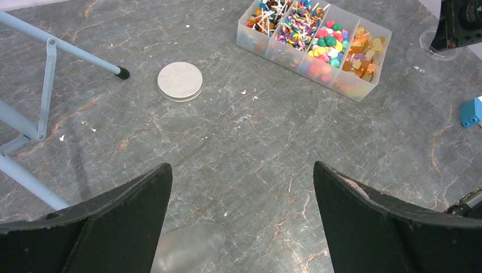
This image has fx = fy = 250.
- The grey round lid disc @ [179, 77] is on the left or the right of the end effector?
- left
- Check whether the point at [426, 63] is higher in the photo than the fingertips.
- yes
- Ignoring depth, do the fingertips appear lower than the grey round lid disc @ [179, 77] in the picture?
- yes
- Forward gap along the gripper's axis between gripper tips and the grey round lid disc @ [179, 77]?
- 29.7 cm
